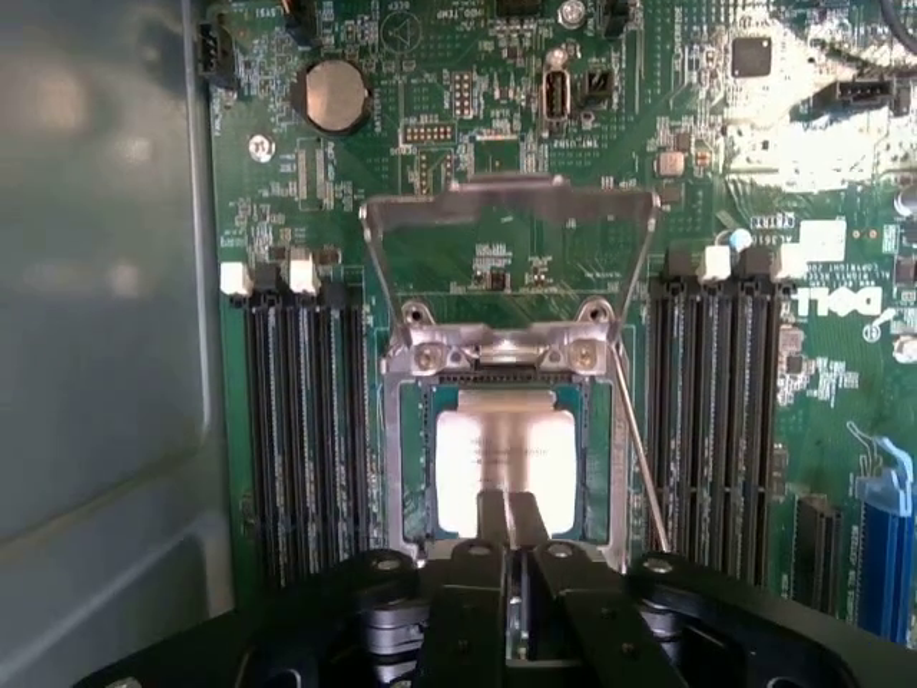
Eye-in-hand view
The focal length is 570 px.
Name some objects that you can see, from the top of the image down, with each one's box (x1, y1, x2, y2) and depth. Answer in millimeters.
1. green motherboard: [201, 0, 917, 624]; 166 mm
2. black USB port: [196, 20, 238, 90]; 162 mm
3. black square chip: [731, 37, 772, 79]; 160 mm
4. black USB port: [543, 70, 570, 122]; 153 mm
5. metal CPU socket bracket: [361, 175, 668, 558]; 170 mm
6. black memory slot: [648, 281, 675, 549]; 168 mm
7. black memory slot: [672, 282, 701, 559]; 174 mm
8. black memory slot: [745, 282, 782, 586]; 163 mm
9. black memory slot: [739, 282, 769, 585]; 161 mm
10. black memory slot: [708, 284, 734, 570]; 163 mm
11. black memory slot: [686, 287, 719, 565]; 163 mm
12. black memory slot: [719, 290, 752, 578]; 173 mm
13. black memory slot: [341, 294, 370, 552]; 175 mm
14. black memory slot: [245, 305, 282, 589]; 173 mm
15. black memory slot: [275, 305, 311, 583]; 175 mm
16. black memory slot: [302, 308, 340, 569]; 174 mm
17. blue connector: [857, 437, 916, 644]; 163 mm

